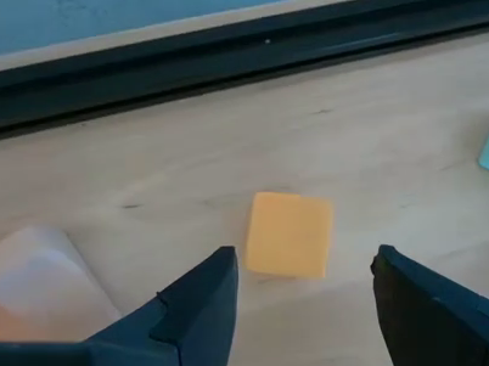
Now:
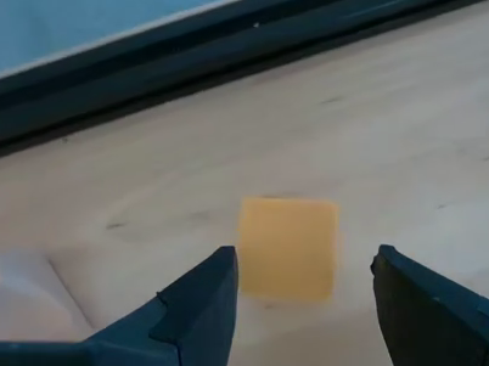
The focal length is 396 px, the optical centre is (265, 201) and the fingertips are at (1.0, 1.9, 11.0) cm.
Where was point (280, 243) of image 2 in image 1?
[286, 232]
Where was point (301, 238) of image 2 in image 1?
[304, 229]
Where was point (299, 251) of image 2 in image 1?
[303, 239]
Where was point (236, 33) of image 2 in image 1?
[250, 47]
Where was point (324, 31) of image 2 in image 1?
[322, 53]
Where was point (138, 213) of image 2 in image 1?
[150, 197]
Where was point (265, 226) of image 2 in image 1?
[274, 218]
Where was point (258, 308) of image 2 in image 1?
[258, 282]
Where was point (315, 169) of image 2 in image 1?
[306, 169]
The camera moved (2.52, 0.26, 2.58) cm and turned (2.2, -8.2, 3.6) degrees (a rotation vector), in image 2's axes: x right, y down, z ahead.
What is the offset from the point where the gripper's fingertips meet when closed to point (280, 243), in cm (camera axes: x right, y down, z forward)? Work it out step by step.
Match in image 1: (286, 232)
Lens distortion: small
With the camera's turn undone = (286, 232) rotated by (-2.2, 8.2, -3.6) degrees = (346, 245)
Disparity in x = 346 - 280 = 66 px
Pixels from centre = 346 - 265 = 81 px
Depth = (focal length * move right - pixels from centre * move ahead) / disparity = (396 * 2.52 - 81 * 2.58) / 66 = (997.92 - 208.98) / 66 = 788.94 / 66 = 12.0 cm
Right of the camera = (x - centre x) * depth / focal length = (280 - 265) * 12.0 / 396 = 0.5 cm
Down from the camera = (y - centre y) * depth / focal length = (243 - 201) * 12.0 / 396 = 1.3 cm
Offset = (right, down, depth) - fingertips = (0.5, 1.3, 12.0) - (1.0, 1.9, 11.0) = (-0.5, -0.6, 1.0) cm
Is that point where the fingertips would close? maybe
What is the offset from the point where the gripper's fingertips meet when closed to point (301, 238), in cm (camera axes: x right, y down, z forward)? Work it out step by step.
Match in image 1: (304, 229)
Lens distortion: small
With the camera's turn undone = (304, 229) rotated by (-2.2, 8.2, -3.6) degrees = (365, 241)
Disparity in x = 365 - 301 = 64 px
Pixels from centre = 365 - 265 = 100 px
Depth = (focal length * move right - pixels from centre * move ahead) / disparity = (396 * 2.52 - 100 * 2.58) / 64 = (997.92 - 258) / 64 = 739.92 / 64 = 11.6 cm
Right of the camera = (x - centre x) * depth / focal length = (301 - 265) * 11.6 / 396 = 1.1 cm
Down from the camera = (y - centre y) * depth / focal length = (238 - 201) * 11.6 / 396 = 1.1 cm
Offset = (right, down, depth) - fingertips = (1.1, 1.1, 11.6) - (1.0, 1.9, 11.0) = (0.1, -0.8, 0.6) cm
Is that point where the fingertips would close? maybe
